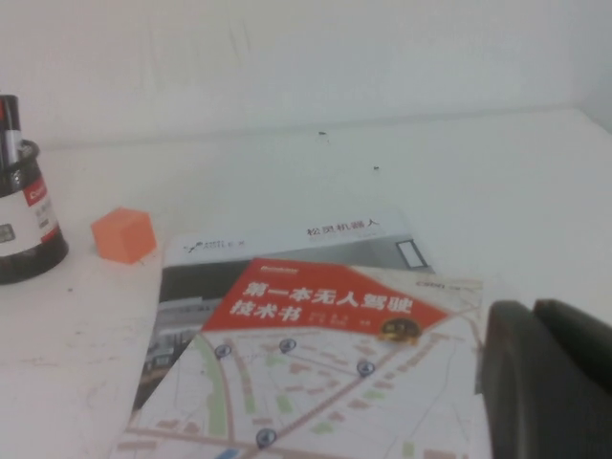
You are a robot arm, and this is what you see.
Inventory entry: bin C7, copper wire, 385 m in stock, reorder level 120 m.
the spot at pixel (x=183, y=401) further than 500 millimetres from cam
Answer yes or no.
Answer: no
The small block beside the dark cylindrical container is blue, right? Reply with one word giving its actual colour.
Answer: Orange
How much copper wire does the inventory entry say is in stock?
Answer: There are 385 m of copper wire in stock.
The spot at pixel (x=47, y=307) or the spot at pixel (x=491, y=34), which one's closer?
Answer: the spot at pixel (x=47, y=307)
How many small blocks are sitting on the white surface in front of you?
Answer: There is one small block.
Which is closer: the spot at pixel (x=529, y=238), the red-covered book seen at (x=324, y=306)?
Answer: the red-covered book seen at (x=324, y=306)
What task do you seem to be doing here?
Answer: I seem to be doing a tabletop manipulation task, perhaps reaching for one of the items on the white surface.
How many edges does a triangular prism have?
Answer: Nine edges
